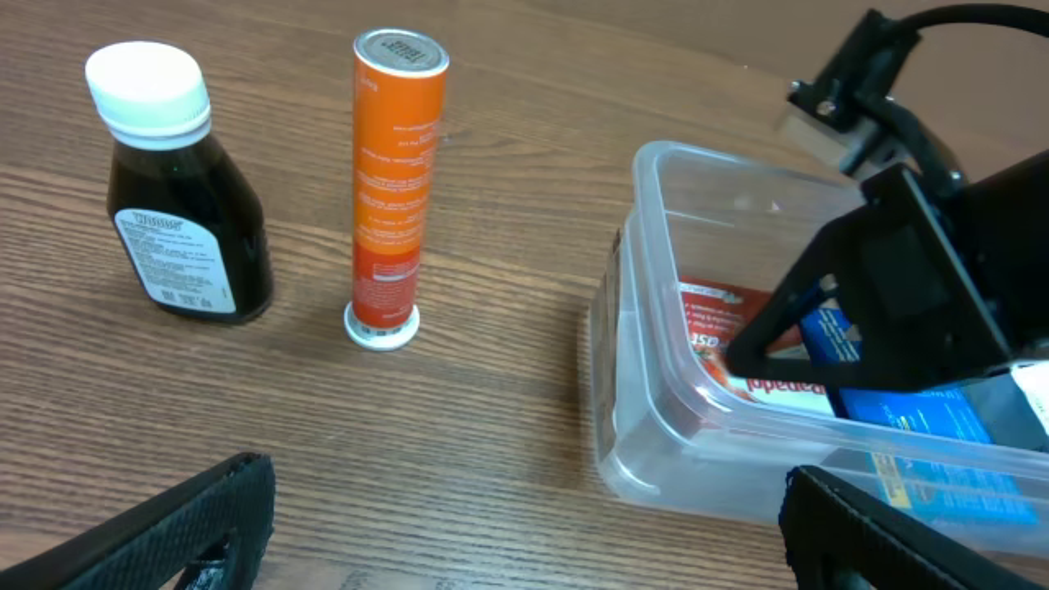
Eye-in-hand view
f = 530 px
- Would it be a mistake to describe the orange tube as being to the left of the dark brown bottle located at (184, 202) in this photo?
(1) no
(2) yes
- (2)
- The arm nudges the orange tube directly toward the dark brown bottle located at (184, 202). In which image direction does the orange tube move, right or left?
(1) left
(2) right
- (1)
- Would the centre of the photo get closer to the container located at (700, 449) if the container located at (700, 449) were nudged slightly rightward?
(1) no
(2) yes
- (1)
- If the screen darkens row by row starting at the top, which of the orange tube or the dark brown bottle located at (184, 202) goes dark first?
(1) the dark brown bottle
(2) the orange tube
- (2)
